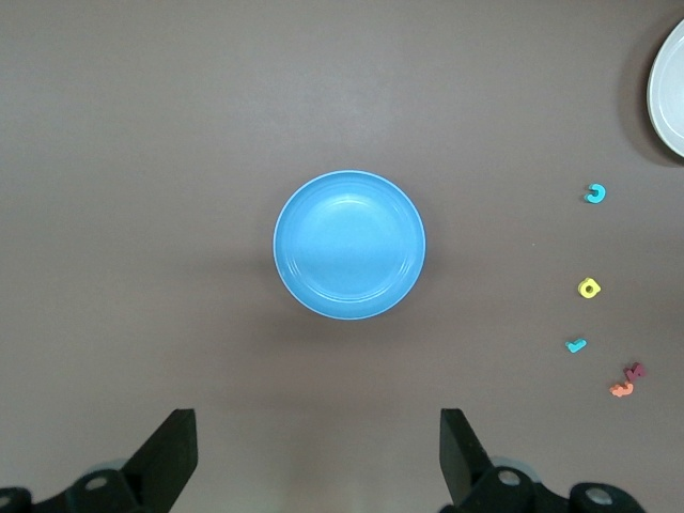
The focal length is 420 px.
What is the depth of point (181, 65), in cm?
51.4
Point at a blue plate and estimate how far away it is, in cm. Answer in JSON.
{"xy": [350, 234], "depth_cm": 55.7}
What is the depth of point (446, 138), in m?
0.54
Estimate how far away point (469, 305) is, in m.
0.59
